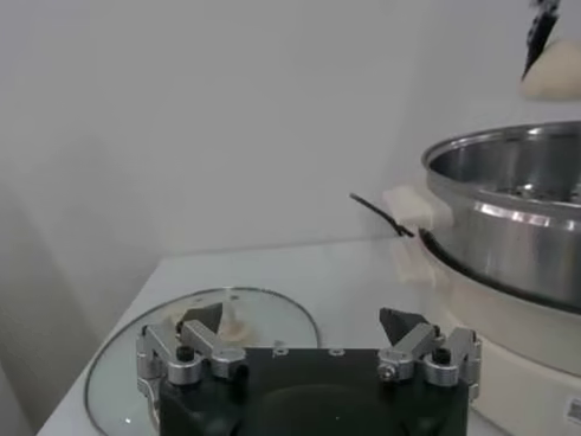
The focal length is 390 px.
depth reading for pixel (32, 348): 32.9 in
pixel (188, 36) depth (from camera): 23.2 in
viewer distance to pixel (406, 74): 24.0 in
pixel (503, 203) camera depth: 10.4 in
pixel (573, 167) depth estimate: 17.4 in
pixel (36, 107) distance to camera: 24.8 in
est. distance pixel (32, 348) to pixel (188, 36): 29.2 in
Euclidean distance pixel (406, 74) to pixel (482, 409): 18.6 in
